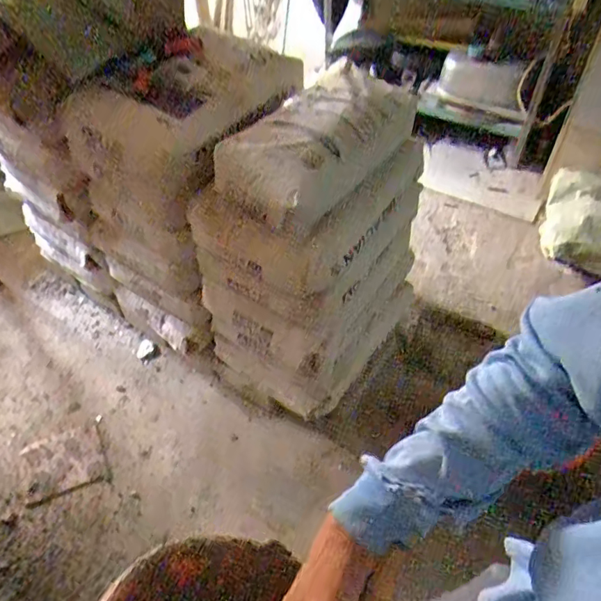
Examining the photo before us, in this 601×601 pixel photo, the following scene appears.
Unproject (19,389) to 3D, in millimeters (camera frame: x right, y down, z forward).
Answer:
(-900, 287, 1609)

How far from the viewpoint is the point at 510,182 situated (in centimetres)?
205.9

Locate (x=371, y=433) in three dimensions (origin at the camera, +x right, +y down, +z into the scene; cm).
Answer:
(20.9, 38.8, 146.7)

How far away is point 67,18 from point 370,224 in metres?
0.846

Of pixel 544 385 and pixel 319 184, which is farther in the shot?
pixel 319 184

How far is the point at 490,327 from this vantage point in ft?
5.358

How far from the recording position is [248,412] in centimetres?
149.0

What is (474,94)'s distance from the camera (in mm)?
2031

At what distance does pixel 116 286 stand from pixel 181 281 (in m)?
0.356

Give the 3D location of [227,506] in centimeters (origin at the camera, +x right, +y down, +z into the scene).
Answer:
(-19.8, 55.7, 135.3)

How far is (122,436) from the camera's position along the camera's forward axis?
4.857 ft

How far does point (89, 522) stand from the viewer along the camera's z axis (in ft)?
4.366

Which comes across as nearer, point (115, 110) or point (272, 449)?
point (115, 110)

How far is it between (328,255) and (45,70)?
2.572 feet

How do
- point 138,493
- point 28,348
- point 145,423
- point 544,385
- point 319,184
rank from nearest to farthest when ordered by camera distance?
point 544,385 → point 319,184 → point 138,493 → point 145,423 → point 28,348

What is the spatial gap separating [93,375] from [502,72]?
6.095 feet

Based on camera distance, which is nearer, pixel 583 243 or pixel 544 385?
pixel 544 385

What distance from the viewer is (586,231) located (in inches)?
61.05

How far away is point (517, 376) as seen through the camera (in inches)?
15.01

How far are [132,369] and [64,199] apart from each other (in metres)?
0.569

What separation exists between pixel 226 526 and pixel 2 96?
1.239 meters

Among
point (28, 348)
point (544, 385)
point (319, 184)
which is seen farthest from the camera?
point (28, 348)

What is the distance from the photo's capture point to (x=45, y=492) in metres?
1.384
